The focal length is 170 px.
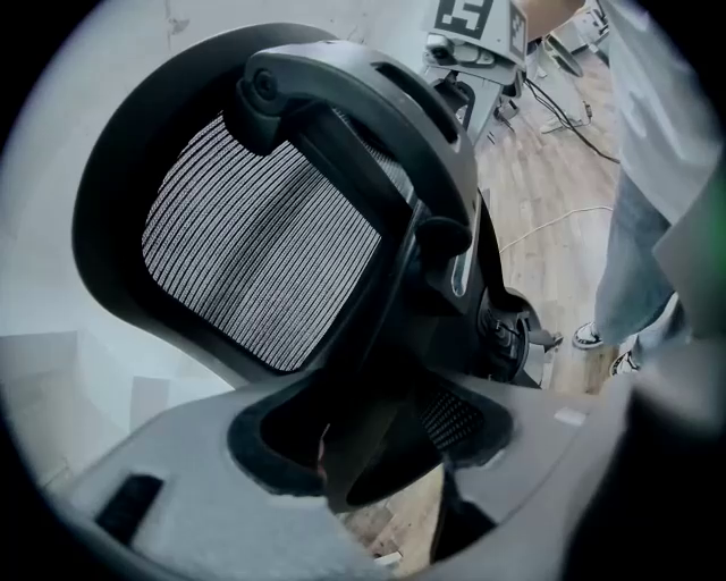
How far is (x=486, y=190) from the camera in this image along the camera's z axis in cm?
152.1

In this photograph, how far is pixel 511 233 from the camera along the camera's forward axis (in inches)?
42.78

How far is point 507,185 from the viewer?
127.4cm
